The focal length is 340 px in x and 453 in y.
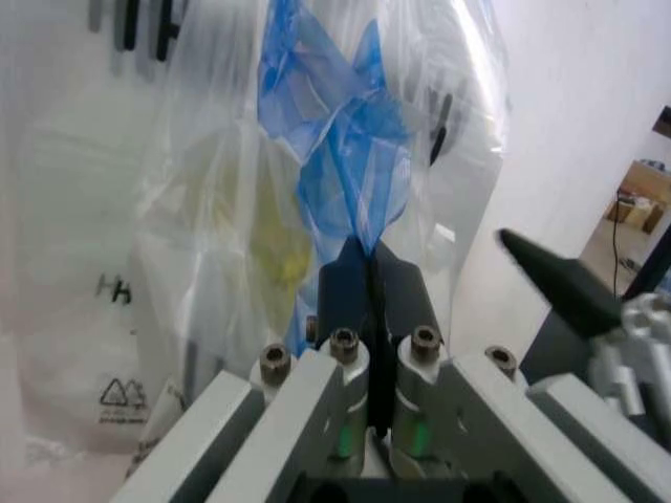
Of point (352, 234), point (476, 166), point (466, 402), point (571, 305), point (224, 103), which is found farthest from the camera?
point (476, 166)

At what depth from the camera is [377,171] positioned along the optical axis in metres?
0.120

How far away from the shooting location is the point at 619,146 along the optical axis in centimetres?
45.8

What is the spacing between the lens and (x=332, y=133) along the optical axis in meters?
0.118

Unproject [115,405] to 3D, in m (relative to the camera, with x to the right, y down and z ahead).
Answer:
(-0.167, 0.087, 0.257)

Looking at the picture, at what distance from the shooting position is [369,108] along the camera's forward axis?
12.1cm

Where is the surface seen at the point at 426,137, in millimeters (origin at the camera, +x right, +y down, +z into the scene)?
(71, -68, 268)

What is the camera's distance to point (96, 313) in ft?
0.778

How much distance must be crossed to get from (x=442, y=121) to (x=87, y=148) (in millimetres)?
240

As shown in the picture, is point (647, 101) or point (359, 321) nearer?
point (359, 321)

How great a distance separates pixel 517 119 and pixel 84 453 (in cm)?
46.5

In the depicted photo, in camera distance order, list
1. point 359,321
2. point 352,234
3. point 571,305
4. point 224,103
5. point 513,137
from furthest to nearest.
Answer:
point 513,137 → point 224,103 → point 571,305 → point 352,234 → point 359,321

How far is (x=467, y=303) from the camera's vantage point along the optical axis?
46.9 centimetres

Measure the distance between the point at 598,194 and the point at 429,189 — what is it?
0.360m

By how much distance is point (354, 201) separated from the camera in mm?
121

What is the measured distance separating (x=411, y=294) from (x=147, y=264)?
0.682ft

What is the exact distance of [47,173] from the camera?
0.634 feet

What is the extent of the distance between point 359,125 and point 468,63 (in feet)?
0.581

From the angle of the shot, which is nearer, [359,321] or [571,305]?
[359,321]

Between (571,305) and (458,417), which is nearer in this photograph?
(458,417)

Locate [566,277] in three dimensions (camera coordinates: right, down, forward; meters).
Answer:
(0.118, 0.009, 0.173)

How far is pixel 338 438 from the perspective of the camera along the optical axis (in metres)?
0.089

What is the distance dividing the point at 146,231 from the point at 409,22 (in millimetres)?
214
